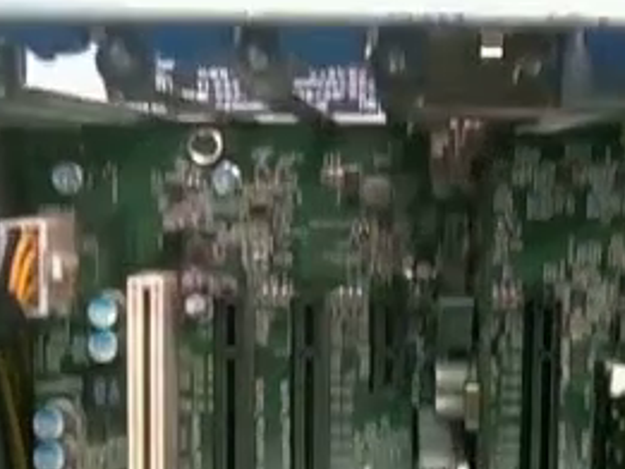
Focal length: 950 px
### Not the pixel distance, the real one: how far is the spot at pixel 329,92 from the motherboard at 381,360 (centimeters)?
11.5 cm

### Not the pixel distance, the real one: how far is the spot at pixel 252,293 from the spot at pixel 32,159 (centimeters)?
6.8 cm

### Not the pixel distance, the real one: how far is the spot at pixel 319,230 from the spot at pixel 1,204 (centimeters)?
8.4 cm

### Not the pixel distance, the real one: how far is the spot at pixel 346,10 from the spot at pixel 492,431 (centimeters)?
17.4 cm

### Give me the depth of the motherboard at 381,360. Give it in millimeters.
253 mm

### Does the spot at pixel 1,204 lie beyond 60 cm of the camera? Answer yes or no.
No

